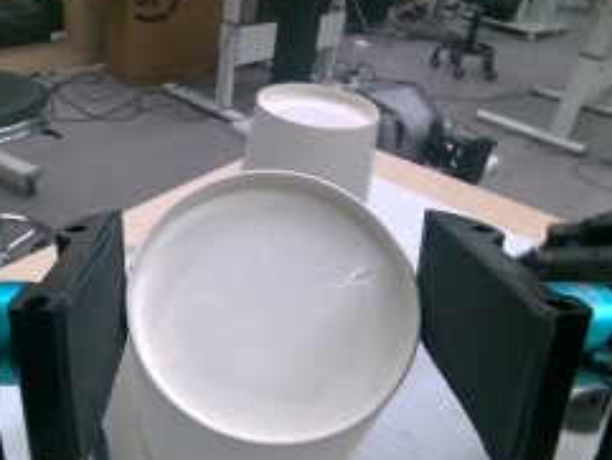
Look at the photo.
Question: what depth is pixel (x=509, y=138) at
Tell me briefly.
Answer: I'd say 2.71 m.

Question: Of pixel (x=496, y=423) and pixel (x=481, y=82), which lies nearer to the camera? Tell me briefly.
Answer: Pixel (x=496, y=423) is nearer.

Question: Along the viewing direction, how far away is pixel (x=280, y=265)? Tell me briefly.
Answer: Somewhere near 0.11 m.

Question: Give the 3D distance separating pixel (x=488, y=64) and pixel (x=496, y=423). Tell me briefly.
Answer: I'd say 3.70 m.

Question: Need depth of pixel (x=488, y=64) from the camera. Tell me briefly.
Answer: Depth: 3.49 m.

